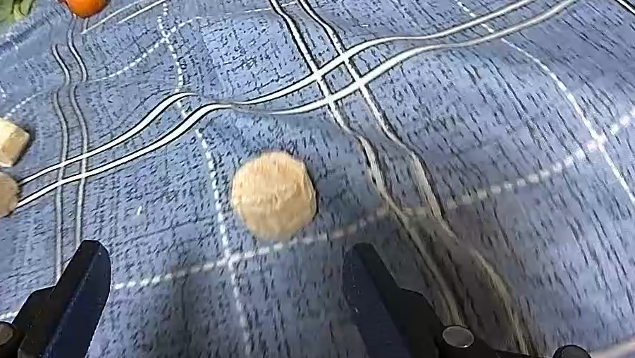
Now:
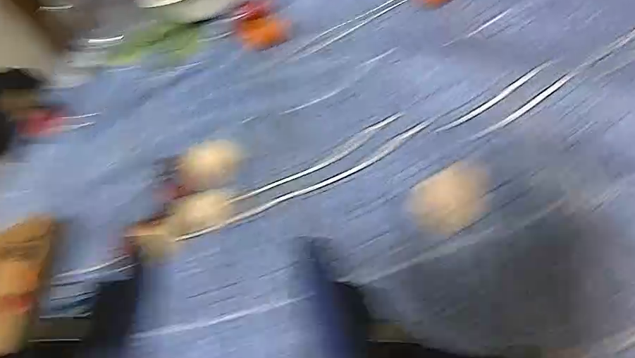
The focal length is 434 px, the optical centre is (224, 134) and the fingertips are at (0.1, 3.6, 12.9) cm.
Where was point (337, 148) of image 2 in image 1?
[122, 128]
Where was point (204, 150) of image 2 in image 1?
out of view
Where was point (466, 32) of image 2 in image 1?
[291, 2]
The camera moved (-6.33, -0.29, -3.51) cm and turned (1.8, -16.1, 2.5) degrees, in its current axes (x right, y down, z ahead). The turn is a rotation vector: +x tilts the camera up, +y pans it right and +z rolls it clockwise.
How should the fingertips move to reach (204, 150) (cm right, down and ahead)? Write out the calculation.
In image 1: out of view, so can't triangulate
Estimated depth ≈ 31.9 cm
Right of the camera = (x - centre x) * depth / focal length = (204 - 224) * 31.9 / 434 = -1.5 cm
Down from the camera = (y - centre y) * depth / focal length = (150 - 134) * 31.9 / 434 = 1.2 cm
From the fingertips = (right, down, depth) - fingertips = (-1.5, 1.2, 31.9) - (0.1, 3.6, 12.9) = (-1.6, -2.4, 19.0) cm
Between the fingers? no
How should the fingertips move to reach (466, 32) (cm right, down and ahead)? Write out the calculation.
In image 1: (291, 2)
Lens distortion: too large to triangulate
Estimated depth ≈ 25.4 cm
Right of the camera ≈ 16.4 cm
Down from the camera ≈ -6.8 cm
From the fingertips = (right, down, depth) - fingertips = (16.4, -6.8, 25.4) - (0.1, 3.6, 12.9) = (16.3, -10.4, 12.5) cm
Between the fingers? no
